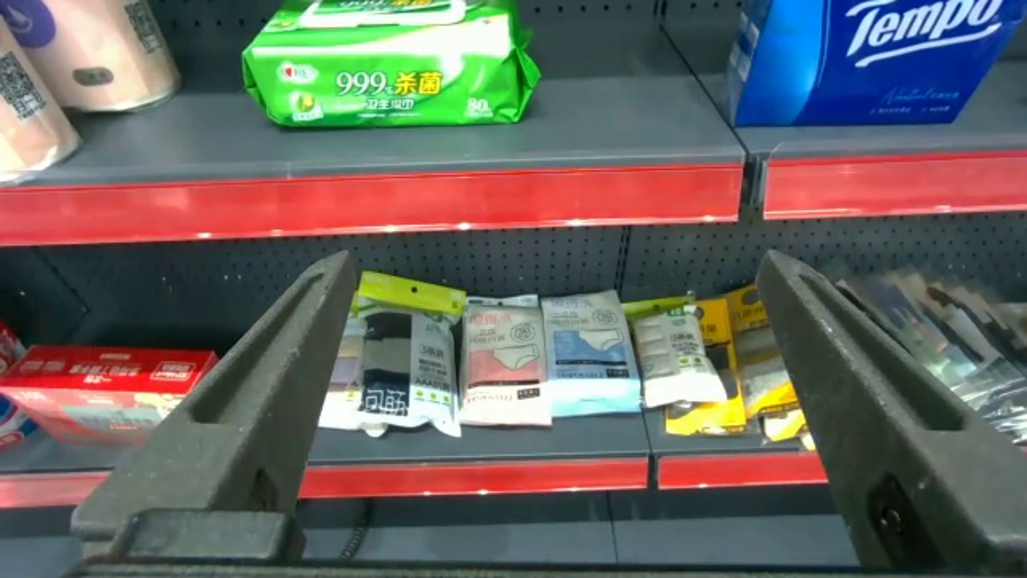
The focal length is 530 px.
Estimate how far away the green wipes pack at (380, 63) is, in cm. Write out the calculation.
Physical size ≈ 20.3 cm
Opposite edges: (243, 63), (535, 63)
Size in the image = 535 − 243 = 292 px
Distance from the camera = focal length × physical size ÷ size in the image = 530 × 20.3 ÷ 292 = 36.8 cm
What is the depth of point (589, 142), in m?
0.369
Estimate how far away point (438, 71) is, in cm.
37.5
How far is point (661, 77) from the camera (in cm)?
46.5
